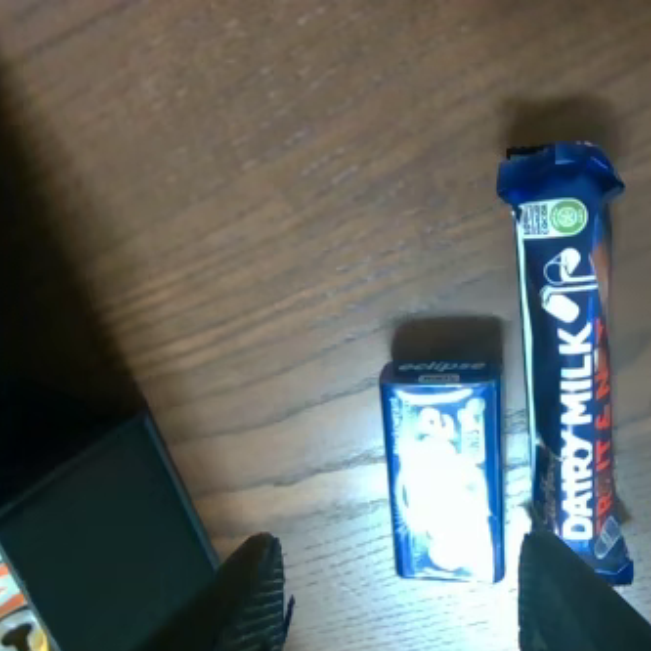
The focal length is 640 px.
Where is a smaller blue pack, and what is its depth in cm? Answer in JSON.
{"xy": [440, 393], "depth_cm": 20.0}
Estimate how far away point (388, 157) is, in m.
0.20
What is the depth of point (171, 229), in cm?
22.4
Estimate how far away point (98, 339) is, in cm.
24.3
